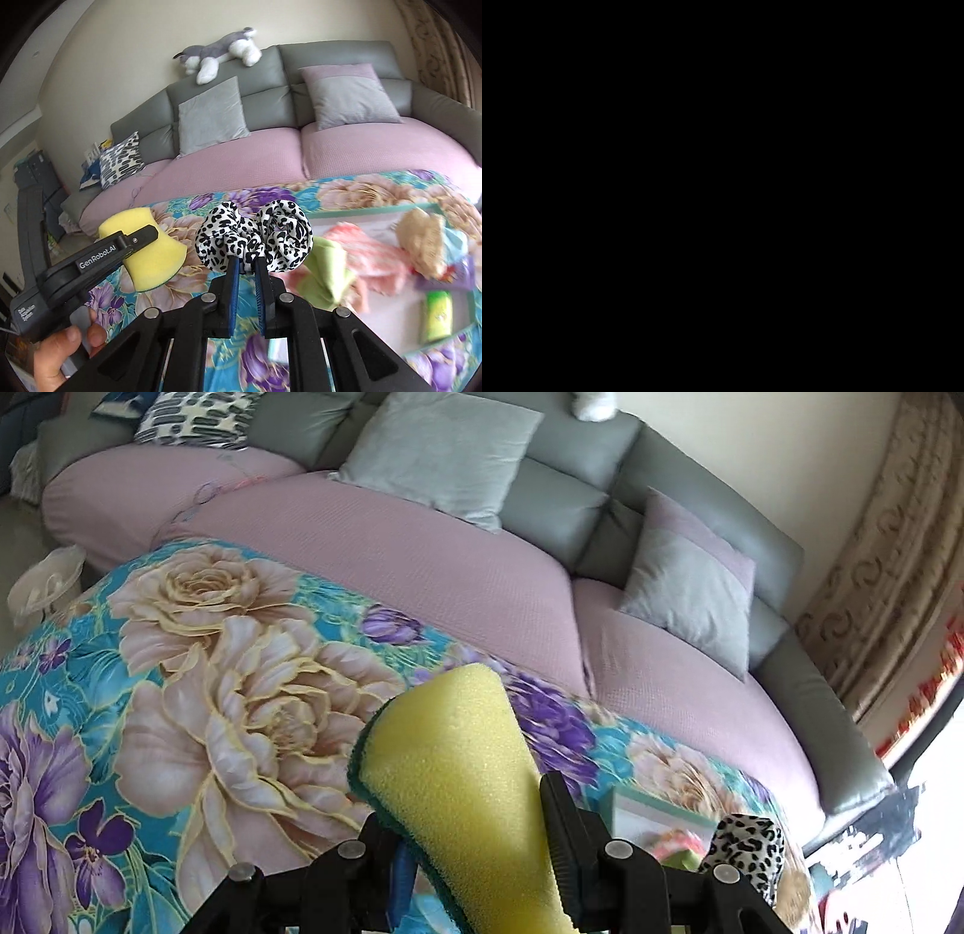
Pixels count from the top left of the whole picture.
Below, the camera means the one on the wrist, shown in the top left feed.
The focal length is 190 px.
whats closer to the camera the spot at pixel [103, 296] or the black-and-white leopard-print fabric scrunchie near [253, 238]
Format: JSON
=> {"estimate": "black-and-white leopard-print fabric scrunchie near [253, 238]"}
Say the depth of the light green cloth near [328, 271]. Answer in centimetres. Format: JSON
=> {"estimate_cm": 16.8}
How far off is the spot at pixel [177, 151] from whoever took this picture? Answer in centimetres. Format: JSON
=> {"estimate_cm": 114.5}
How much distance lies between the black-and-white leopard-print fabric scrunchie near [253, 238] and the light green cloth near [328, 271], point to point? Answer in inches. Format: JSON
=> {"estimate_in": 3.8}
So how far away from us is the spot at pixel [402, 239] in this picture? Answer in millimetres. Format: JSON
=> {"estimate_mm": 192}
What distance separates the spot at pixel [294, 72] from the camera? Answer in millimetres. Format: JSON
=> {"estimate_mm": 785}
